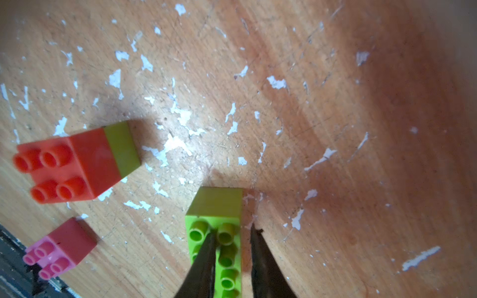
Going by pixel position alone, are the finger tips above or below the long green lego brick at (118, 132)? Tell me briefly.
The finger tips appear below the long green lego brick at (118, 132) in the picture.
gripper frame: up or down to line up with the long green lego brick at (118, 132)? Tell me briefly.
It's up.
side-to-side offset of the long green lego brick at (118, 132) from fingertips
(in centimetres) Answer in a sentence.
Measured left/right from the fingertips, the long green lego brick at (118, 132) sits 7.3 cm left.
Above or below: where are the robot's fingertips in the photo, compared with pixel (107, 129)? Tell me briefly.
In the photo, the robot's fingertips are below pixel (107, 129).
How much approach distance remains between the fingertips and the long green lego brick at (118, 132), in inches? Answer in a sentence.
The remaining forward travel before the fingers are even with the long green lego brick at (118, 132) is 1.3 in.
